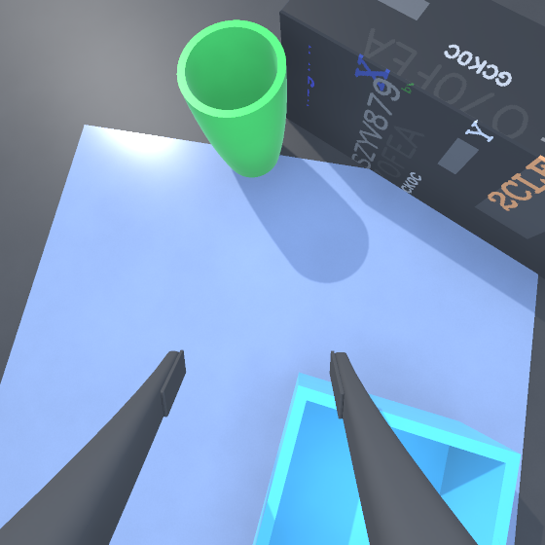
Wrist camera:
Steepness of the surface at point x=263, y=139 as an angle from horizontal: 86 degrees
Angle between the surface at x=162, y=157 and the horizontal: 0 degrees
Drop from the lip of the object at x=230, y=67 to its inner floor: 67mm
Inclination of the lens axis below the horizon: 79 degrees
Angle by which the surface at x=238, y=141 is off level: 87 degrees
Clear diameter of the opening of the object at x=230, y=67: 42mm
